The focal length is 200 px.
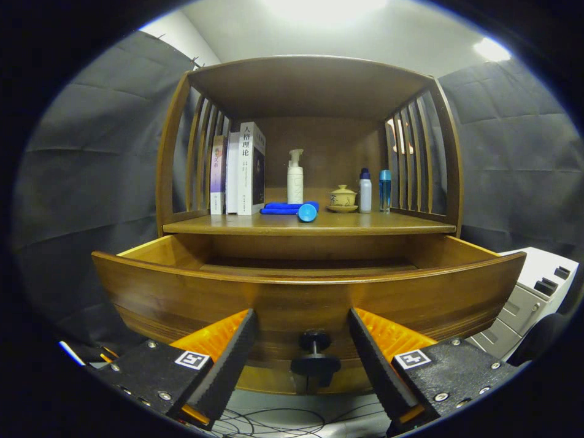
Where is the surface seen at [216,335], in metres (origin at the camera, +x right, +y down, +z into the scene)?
(-0.048, 0.082, 0.099)

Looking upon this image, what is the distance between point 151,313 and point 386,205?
23.71 inches

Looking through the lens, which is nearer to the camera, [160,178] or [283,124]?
[160,178]

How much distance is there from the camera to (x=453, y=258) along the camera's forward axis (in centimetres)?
25.0

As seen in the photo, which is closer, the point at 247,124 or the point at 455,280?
the point at 455,280

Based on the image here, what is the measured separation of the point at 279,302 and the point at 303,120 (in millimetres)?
647

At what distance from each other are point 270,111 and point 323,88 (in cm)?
21.8

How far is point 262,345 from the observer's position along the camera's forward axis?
0.485 feet

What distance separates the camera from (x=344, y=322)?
0.462 ft

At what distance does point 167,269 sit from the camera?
0.494 feet

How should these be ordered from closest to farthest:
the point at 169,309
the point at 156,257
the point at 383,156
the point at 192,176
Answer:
1. the point at 169,309
2. the point at 156,257
3. the point at 192,176
4. the point at 383,156

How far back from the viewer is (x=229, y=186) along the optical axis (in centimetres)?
47.9

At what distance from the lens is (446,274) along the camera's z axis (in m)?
0.132

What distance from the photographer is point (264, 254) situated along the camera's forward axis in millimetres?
484

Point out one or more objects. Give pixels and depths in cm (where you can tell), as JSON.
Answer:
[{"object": "countertop", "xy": [383, 224], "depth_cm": 31.3}, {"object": "grey cabinet", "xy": [529, 293]}, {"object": "wooden drawer", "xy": [180, 293], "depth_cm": 14.9}, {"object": "blue bottle", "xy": [384, 190], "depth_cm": 53.5}, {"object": "folded blue cloth", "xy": [281, 208], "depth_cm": 49.4}, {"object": "lidded tea bowl", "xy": [343, 199], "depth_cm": 51.4}]

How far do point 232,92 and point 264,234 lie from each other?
433 millimetres

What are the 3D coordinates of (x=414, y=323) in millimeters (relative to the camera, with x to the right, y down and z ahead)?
(115, 112, 139)

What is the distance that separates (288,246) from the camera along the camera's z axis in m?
0.477
